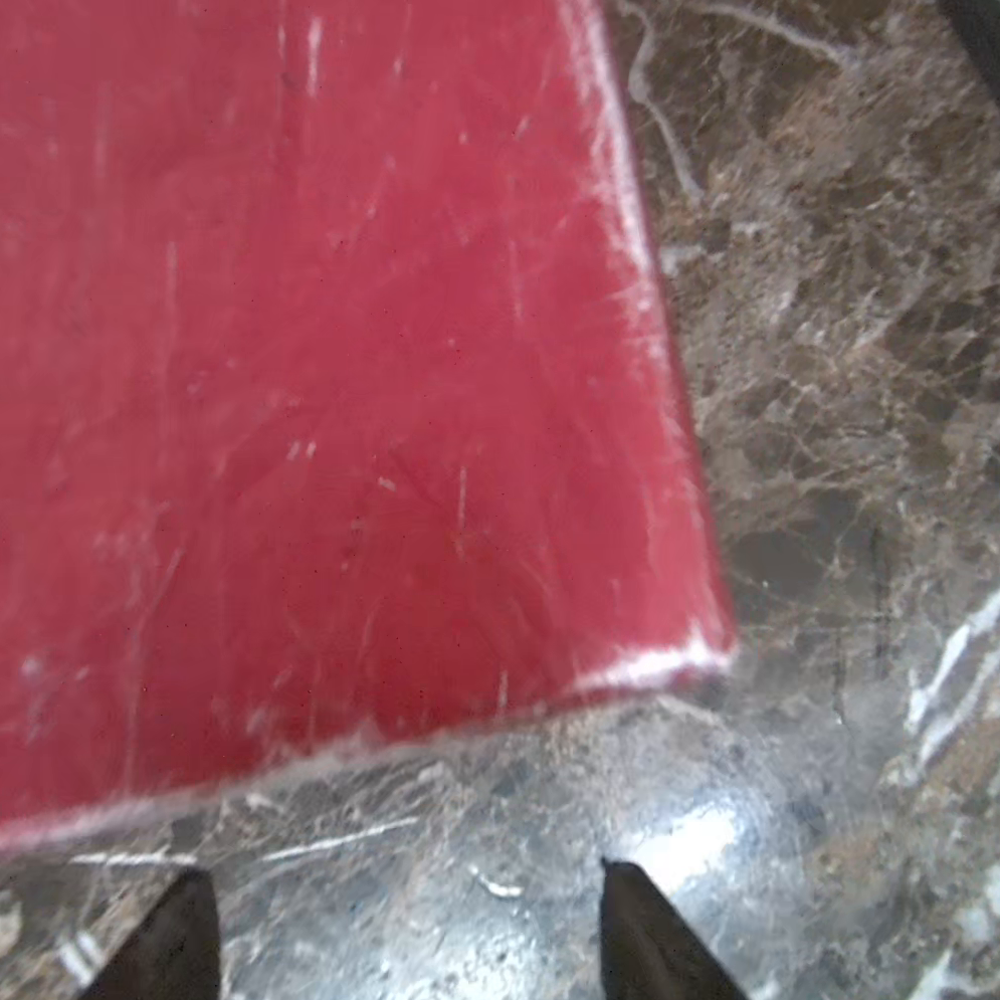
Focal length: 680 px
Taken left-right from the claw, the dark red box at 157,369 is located 32 mm to the left.
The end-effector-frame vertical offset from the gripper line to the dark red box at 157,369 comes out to 66 mm up.
